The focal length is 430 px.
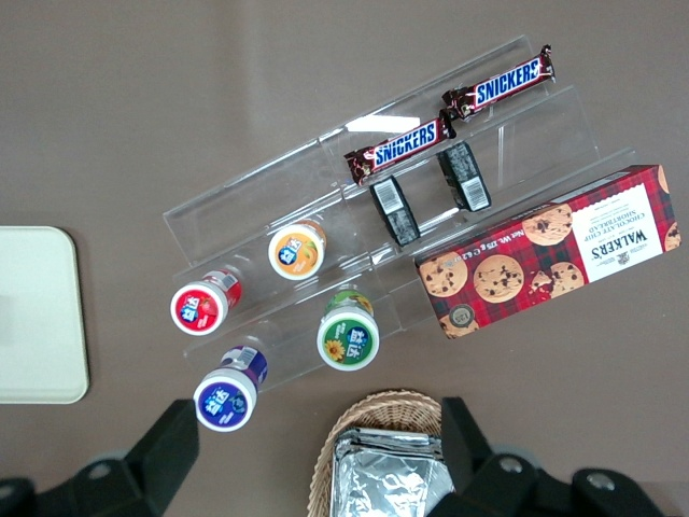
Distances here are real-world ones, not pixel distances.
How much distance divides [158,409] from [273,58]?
515 millimetres

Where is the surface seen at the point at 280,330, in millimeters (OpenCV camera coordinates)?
(-90, 95, 543)

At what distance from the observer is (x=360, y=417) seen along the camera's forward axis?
58.6 centimetres

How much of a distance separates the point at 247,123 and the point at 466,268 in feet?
1.13

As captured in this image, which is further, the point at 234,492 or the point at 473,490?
the point at 234,492

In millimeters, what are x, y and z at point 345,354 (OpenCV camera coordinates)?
(-5, 88, 375)

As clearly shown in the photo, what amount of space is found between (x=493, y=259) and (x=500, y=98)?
20.1cm

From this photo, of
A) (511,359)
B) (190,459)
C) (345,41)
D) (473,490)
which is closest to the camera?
(473,490)

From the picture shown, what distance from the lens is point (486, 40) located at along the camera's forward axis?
0.54 metres

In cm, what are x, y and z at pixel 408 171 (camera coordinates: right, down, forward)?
(7.3, -10.7, 54.6)

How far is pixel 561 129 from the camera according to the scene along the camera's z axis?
21.51 inches

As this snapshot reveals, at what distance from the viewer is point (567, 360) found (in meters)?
0.60

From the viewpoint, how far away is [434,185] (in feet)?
1.84

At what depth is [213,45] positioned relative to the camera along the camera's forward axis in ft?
1.80

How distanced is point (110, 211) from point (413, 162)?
414mm

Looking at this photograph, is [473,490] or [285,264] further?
[285,264]

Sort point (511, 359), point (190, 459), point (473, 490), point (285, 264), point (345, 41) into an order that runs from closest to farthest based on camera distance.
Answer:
point (473, 490)
point (190, 459)
point (285, 264)
point (345, 41)
point (511, 359)

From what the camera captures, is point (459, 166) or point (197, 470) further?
point (197, 470)

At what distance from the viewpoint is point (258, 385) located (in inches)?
16.39

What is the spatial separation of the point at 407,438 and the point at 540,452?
223 mm

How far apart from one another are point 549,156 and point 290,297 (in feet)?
1.26

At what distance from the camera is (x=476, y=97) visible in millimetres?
476

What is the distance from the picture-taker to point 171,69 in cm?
55.5
